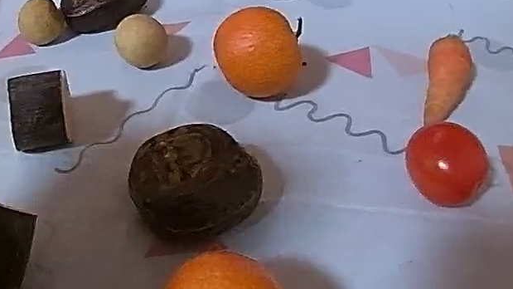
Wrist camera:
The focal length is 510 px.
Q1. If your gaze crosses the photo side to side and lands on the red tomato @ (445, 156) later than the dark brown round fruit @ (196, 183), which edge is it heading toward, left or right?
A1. right

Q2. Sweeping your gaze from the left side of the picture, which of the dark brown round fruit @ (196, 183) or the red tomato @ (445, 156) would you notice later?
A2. the red tomato

